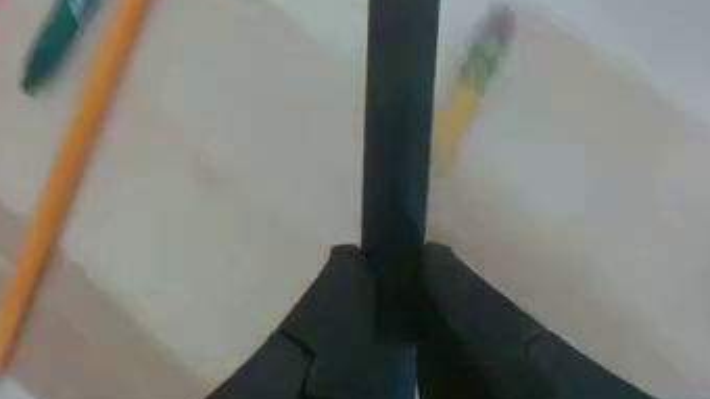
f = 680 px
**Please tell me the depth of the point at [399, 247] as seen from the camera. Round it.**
10 cm

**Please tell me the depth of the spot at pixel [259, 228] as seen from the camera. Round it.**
19 cm

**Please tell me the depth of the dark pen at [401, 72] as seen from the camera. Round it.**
9 cm

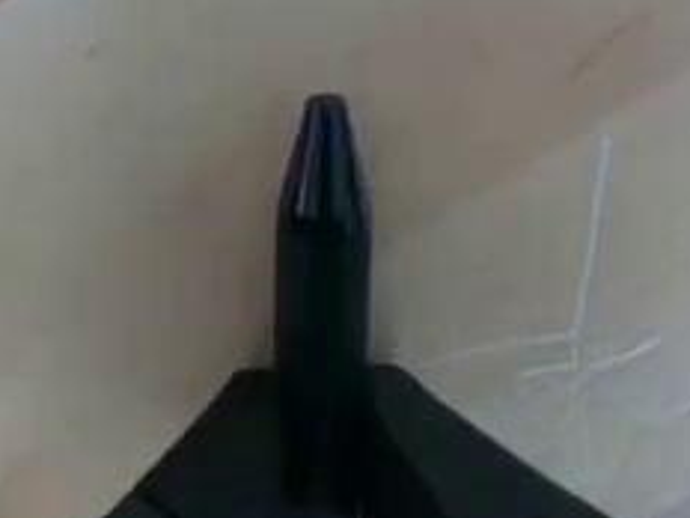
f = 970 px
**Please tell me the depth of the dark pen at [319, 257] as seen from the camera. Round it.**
10 cm

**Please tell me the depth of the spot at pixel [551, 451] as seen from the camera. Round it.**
11 cm

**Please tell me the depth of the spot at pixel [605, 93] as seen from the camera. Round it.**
10 cm

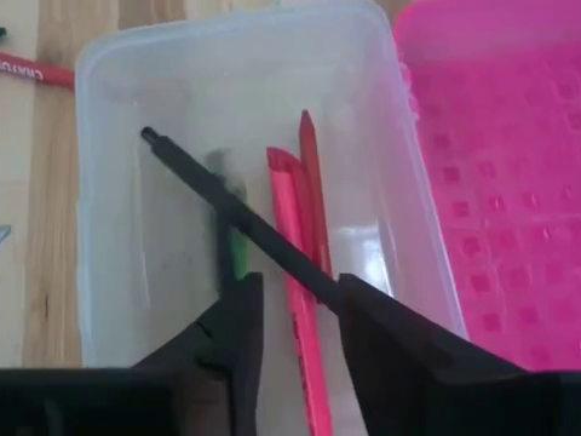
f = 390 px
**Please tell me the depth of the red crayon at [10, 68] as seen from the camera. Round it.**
19 cm

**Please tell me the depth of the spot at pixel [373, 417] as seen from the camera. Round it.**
8 cm

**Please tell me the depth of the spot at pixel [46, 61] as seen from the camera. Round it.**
20 cm

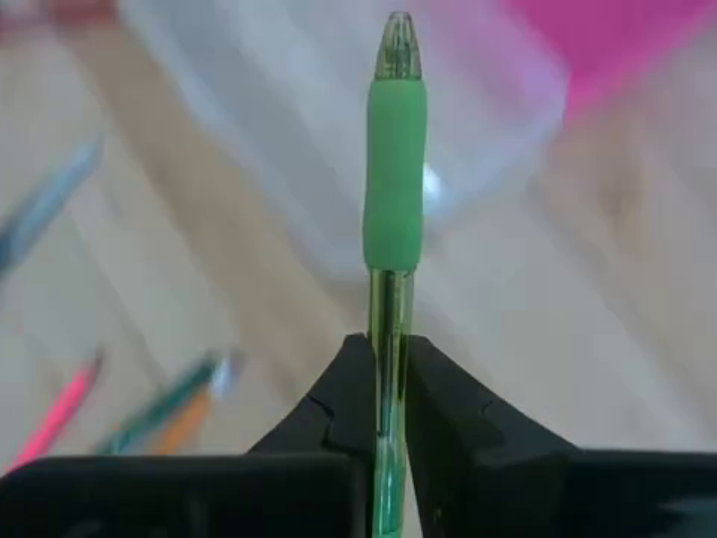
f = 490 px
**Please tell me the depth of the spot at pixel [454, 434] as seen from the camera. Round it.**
6 cm

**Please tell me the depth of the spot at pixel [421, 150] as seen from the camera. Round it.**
9 cm

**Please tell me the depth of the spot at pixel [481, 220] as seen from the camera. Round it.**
24 cm

